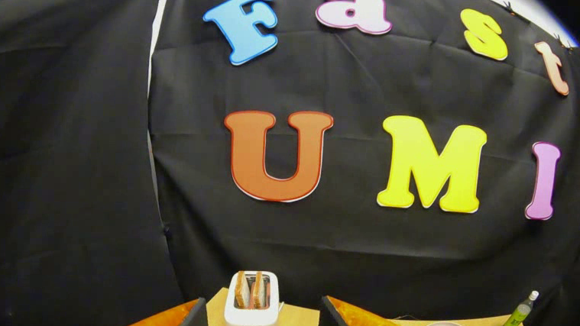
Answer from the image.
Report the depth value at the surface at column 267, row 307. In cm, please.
43.7 cm.
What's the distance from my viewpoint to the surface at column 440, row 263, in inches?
23.2 in.
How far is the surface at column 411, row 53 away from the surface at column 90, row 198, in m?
1.064 m.
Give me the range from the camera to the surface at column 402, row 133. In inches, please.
24.4 in.
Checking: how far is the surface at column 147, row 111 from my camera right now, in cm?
70.7 cm.
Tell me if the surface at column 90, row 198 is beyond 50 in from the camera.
No.
